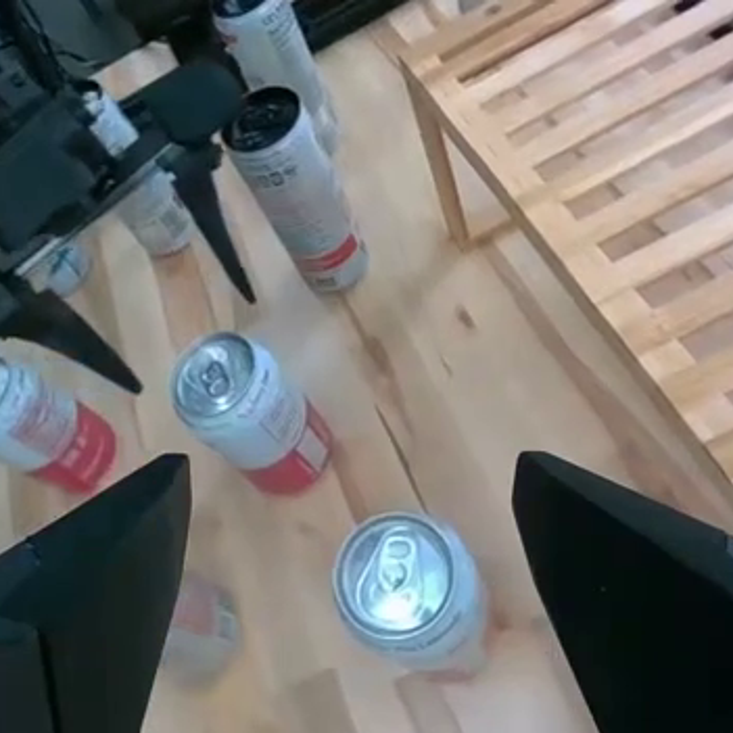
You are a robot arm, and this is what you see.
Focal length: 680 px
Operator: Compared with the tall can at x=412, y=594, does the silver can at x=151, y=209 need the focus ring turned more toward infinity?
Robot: yes
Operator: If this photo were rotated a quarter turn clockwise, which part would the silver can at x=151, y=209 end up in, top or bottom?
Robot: top
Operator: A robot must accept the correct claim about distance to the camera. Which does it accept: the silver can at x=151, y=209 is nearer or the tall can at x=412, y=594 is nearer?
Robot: the tall can is nearer
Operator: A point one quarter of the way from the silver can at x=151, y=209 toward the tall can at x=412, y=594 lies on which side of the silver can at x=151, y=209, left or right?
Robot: right
